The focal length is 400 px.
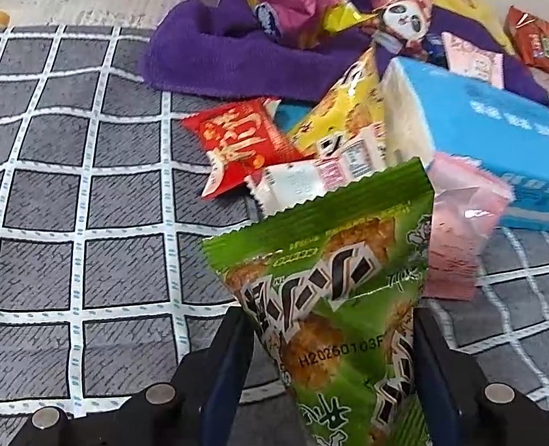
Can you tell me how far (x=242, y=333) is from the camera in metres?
0.109

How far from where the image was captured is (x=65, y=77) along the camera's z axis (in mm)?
217

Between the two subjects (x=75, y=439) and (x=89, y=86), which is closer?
(x=75, y=439)

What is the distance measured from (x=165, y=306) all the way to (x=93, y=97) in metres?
0.137

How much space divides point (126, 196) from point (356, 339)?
0.134 meters

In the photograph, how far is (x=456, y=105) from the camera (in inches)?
7.78

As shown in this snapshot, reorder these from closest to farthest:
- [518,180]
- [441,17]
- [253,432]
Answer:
1. [253,432]
2. [518,180]
3. [441,17]

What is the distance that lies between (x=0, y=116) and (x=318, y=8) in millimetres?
225

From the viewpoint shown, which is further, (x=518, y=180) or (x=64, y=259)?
(x=518, y=180)

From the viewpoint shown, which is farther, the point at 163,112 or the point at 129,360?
the point at 163,112

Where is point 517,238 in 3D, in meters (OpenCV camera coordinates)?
(0.162, 0.011, 0.234)

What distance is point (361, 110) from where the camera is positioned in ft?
0.648

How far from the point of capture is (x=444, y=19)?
0.395m

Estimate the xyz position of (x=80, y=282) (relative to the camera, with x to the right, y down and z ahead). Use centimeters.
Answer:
(-8.2, 2.5, 15.3)

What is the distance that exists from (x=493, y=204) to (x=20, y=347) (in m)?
0.218

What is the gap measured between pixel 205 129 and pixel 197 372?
13.6 centimetres

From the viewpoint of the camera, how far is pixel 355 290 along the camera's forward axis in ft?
0.314

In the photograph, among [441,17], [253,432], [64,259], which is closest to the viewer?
[253,432]

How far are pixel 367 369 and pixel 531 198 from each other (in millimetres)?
181

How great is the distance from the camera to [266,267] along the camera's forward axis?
10.3 centimetres

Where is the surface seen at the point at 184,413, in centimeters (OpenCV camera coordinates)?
(-2.0, 4.0, 7.6)

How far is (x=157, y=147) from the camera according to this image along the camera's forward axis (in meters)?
0.206

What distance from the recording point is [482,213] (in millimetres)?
175
